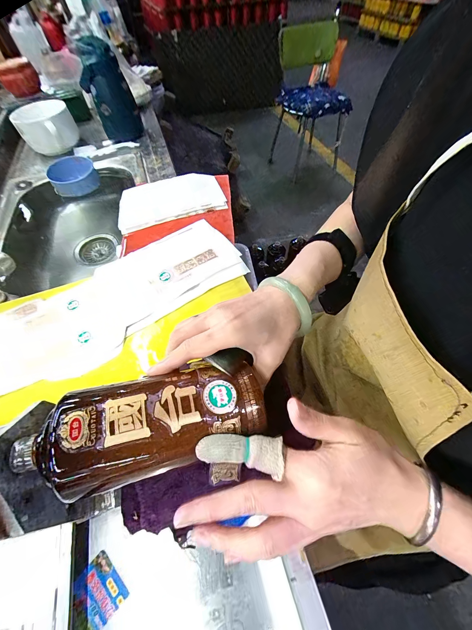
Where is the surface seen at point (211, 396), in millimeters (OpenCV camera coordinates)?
(-20, 67, 203)

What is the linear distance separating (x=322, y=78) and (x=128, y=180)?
1.96m

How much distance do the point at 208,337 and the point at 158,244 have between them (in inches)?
12.29

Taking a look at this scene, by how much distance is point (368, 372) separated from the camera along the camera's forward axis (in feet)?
0.90

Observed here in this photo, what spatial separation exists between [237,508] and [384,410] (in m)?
0.21

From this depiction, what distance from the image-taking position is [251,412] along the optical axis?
20.8cm

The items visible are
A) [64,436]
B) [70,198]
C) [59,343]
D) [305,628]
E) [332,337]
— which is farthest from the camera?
[70,198]

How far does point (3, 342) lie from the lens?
369 mm

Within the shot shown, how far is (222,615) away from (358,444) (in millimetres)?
194

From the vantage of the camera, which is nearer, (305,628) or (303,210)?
(305,628)

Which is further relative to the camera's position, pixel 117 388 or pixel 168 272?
pixel 168 272

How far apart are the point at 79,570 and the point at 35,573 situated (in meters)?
0.04

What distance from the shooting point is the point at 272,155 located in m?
2.07

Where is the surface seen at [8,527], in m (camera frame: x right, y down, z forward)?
(-0.162, 0.151, 0.176)

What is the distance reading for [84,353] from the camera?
1.146 feet

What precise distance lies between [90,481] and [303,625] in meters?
0.21

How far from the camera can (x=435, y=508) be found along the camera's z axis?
18.1 centimetres

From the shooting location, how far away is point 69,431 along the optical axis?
0.17 meters

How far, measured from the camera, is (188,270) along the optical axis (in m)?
0.41

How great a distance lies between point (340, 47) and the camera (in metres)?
1.75

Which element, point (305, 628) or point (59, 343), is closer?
point (305, 628)

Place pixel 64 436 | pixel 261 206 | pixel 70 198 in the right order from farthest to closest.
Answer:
pixel 261 206
pixel 70 198
pixel 64 436

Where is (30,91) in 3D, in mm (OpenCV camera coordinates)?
(-652, -710, 783)
